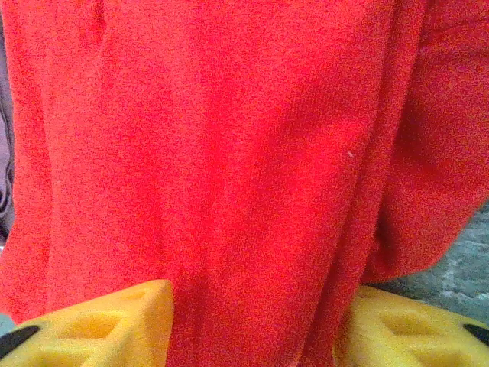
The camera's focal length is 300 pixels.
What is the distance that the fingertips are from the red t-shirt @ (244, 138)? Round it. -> 5 centimetres.
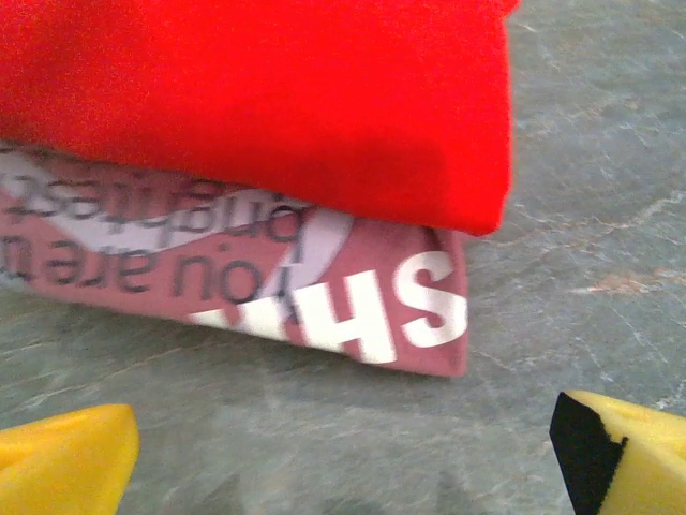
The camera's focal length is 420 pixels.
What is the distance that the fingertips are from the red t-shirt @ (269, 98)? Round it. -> 8 centimetres.
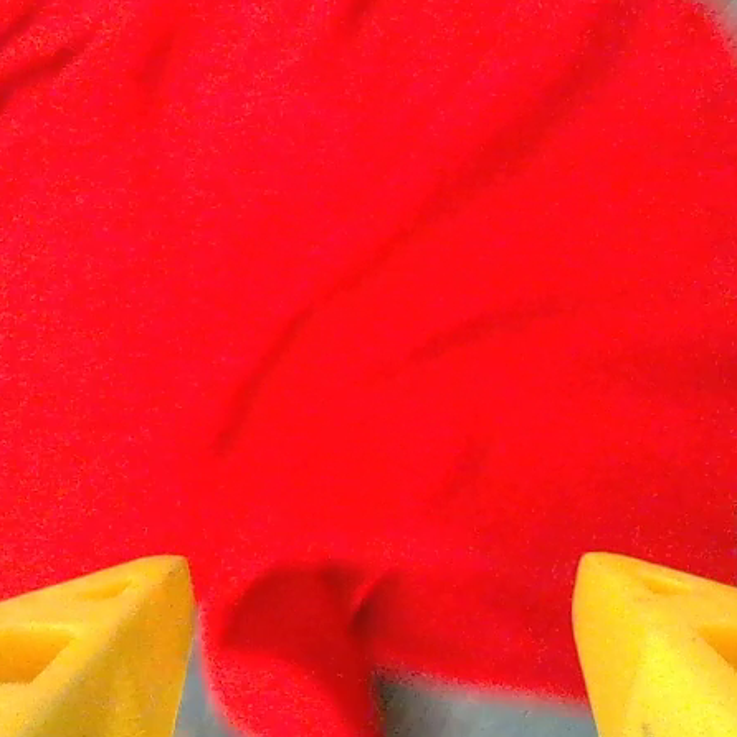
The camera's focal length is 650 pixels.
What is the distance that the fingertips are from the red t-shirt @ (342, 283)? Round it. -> 14 centimetres.
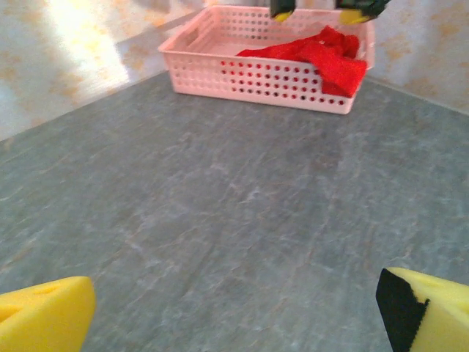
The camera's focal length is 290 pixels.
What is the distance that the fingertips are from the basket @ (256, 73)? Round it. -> 41 centimetres.
